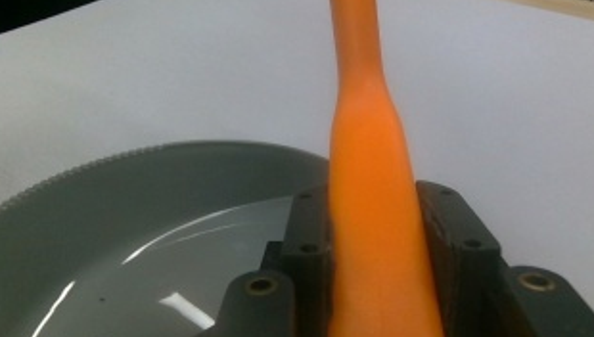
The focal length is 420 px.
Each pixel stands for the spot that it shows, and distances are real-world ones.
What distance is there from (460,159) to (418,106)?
0.052m

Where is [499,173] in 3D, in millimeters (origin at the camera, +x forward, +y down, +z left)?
(197, 2, -100)

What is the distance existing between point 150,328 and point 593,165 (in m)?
0.214

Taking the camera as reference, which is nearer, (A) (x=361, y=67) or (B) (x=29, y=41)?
(A) (x=361, y=67)

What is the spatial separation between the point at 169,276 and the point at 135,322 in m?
0.021

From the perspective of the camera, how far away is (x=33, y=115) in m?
0.276

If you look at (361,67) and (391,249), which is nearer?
(391,249)

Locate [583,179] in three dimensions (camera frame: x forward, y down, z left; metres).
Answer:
(0.189, 0.005, -0.139)

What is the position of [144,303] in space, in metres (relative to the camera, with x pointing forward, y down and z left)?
(0.164, 0.053, 0.059)

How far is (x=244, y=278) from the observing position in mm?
74

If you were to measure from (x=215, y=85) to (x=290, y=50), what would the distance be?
65mm

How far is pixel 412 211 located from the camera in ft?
0.308

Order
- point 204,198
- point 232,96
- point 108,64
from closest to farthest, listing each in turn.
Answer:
1. point 204,198
2. point 232,96
3. point 108,64

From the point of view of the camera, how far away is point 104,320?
16.1 centimetres

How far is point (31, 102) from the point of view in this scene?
28.8cm

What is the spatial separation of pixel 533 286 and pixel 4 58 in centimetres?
39.1

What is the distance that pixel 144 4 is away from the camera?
1.310 feet

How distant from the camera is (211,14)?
372mm

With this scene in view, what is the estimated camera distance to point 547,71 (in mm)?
262

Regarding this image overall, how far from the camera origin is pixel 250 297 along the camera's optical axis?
0.222 feet

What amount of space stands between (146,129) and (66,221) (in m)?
0.091

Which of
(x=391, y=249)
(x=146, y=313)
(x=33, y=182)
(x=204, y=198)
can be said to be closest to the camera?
(x=391, y=249)

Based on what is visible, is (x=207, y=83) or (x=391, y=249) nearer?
(x=391, y=249)
